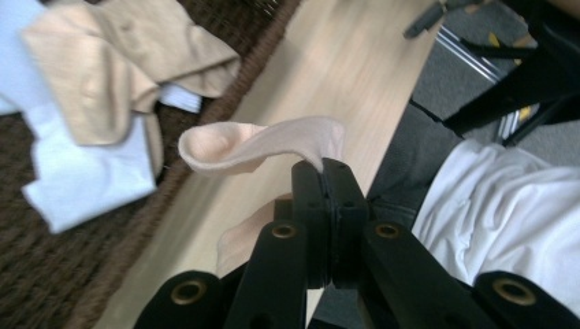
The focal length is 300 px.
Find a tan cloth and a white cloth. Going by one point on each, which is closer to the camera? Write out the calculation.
Tan cloth: at (111, 48), depth ≈ 22.1 cm
White cloth: at (498, 222), depth ≈ 33.9 cm
Depths: 22.1 < 33.9
Answer: tan cloth
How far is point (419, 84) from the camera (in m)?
1.192
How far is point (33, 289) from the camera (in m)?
0.228
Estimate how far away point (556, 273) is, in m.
0.303
